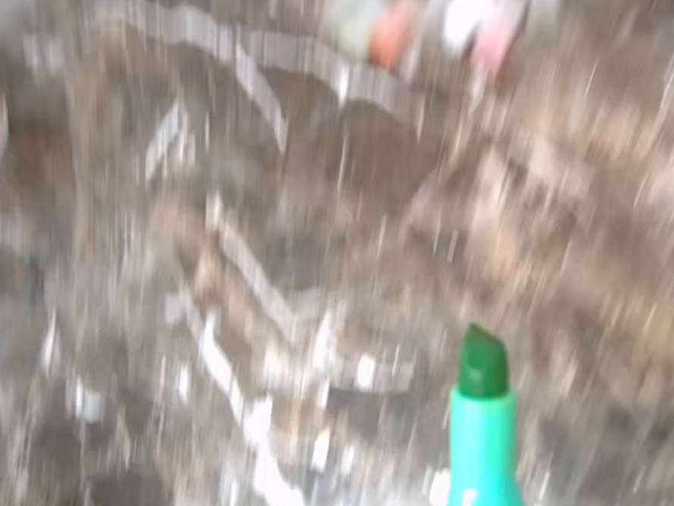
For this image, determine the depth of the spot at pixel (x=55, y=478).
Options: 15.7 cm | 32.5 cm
32.5 cm
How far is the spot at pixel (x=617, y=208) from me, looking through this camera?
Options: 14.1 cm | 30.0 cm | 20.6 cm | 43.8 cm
20.6 cm
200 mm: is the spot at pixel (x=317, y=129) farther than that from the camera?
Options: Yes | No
Yes
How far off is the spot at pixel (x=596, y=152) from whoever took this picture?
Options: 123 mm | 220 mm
220 mm
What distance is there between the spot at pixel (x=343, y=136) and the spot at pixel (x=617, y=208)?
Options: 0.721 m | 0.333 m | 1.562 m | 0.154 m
0.154 m
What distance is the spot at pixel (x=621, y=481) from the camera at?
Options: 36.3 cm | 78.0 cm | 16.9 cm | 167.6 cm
16.9 cm
